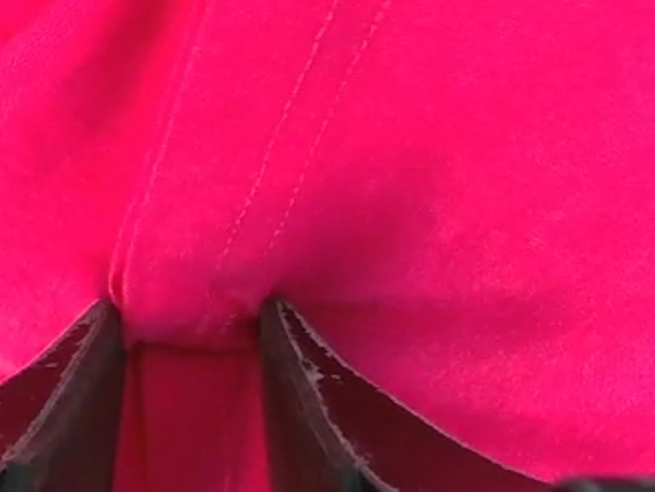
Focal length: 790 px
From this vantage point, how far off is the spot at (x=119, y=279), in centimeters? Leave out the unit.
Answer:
12.6
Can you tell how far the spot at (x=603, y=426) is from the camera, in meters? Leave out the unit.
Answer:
0.136
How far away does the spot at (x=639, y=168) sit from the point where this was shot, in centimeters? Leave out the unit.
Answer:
12.0
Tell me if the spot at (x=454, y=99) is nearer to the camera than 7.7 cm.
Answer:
nope
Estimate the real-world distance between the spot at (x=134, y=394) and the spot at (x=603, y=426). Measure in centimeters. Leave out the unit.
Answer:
7.7
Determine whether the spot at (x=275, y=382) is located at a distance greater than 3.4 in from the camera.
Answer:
yep
